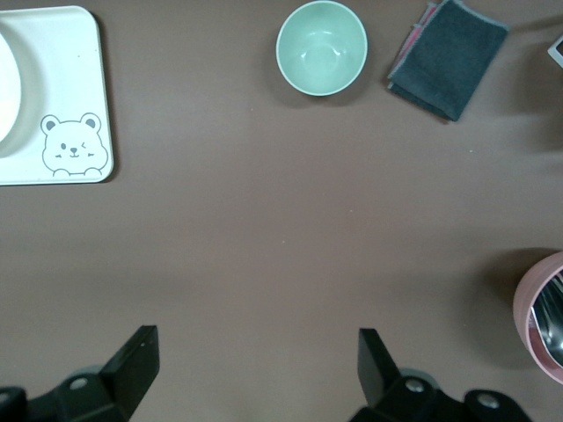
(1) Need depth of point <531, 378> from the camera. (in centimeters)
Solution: 54.2 centimeters.
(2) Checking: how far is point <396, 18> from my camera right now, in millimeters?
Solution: 482 millimeters.
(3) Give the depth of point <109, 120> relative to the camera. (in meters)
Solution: 0.544 meters.
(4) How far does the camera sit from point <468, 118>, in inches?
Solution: 19.4 inches.
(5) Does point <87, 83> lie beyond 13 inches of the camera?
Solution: Yes.
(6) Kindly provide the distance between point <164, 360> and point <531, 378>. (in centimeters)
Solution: 61.3 centimeters.
